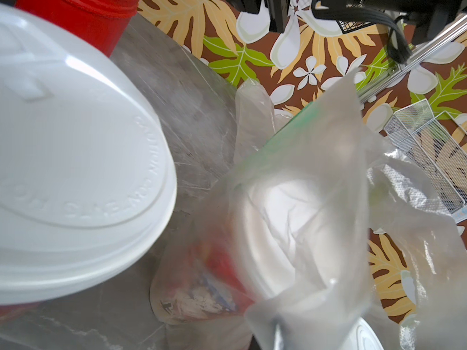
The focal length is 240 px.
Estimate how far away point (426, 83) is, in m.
0.697
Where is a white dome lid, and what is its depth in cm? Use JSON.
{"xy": [55, 168], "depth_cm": 6.5}
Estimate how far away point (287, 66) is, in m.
0.647
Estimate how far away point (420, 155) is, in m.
0.639
